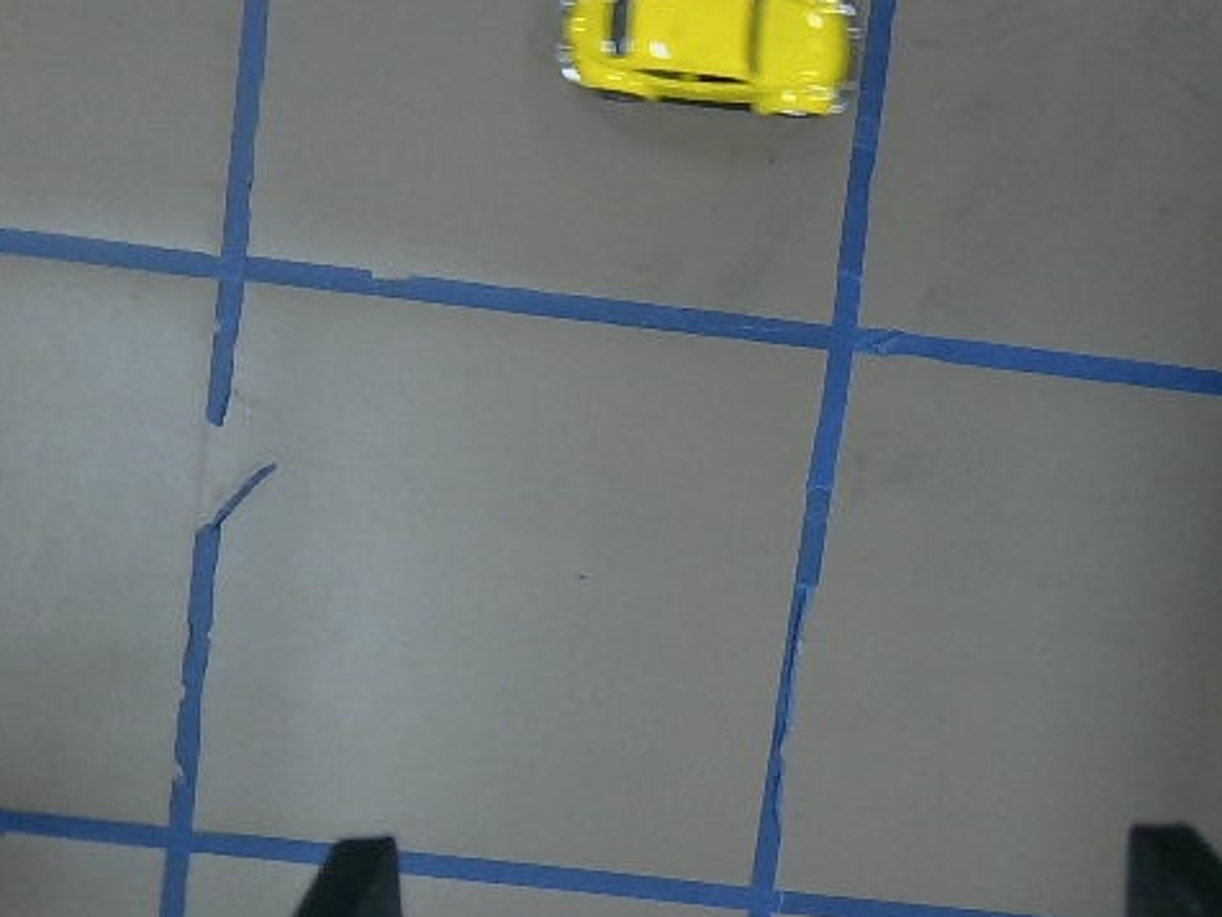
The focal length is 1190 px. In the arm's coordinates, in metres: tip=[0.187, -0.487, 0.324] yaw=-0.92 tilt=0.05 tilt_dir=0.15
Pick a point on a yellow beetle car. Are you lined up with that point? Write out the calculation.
Yellow beetle car: at (648, 34)
Going straight down, the gripper lands at: (679, 531)
Error right in the image: about -0.009 m
Error up in the image: about 0.193 m
Image right, in the arm's axes = (cos(yaw), sin(yaw)) = (cos(-0.92), sin(-0.92)) = (0.606, -0.796)
Image up, in the arm's axes = (-sin(yaw), cos(yaw)) = (0.796, 0.606)
Move = error right * image right + error up * image up = -0.009 * (0.606, -0.796) + 0.193 * (0.796, 0.606) = (0.148, 0.124) m
Target = tip + move = (0.187, -0.487) + (0.148, 0.124) = (0.335, -0.363) m
Length of the move = sqrt(0.148^2 + 0.124^2) = 0.193 m
Lined up (within 0.02 m)? 0.193 >= 0.02, so no
